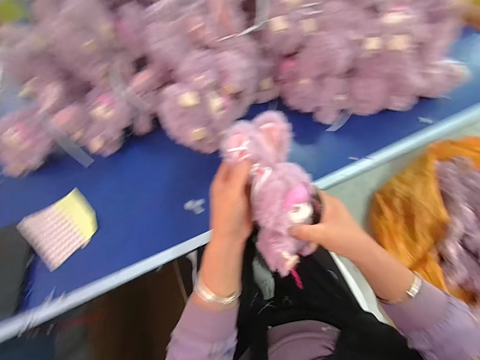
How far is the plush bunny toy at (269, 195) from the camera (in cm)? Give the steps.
Opposite edges: (236, 122), (292, 270)
Actual size ≈ 22.6 cm
Apparent size = √((292 - 236)² + (270 - 122)²) = 158 px
Focal length ≈ 200 px
Depth = focal length × actual size / apparent size = 200 × 22.6 / 158 = 28.6 cm
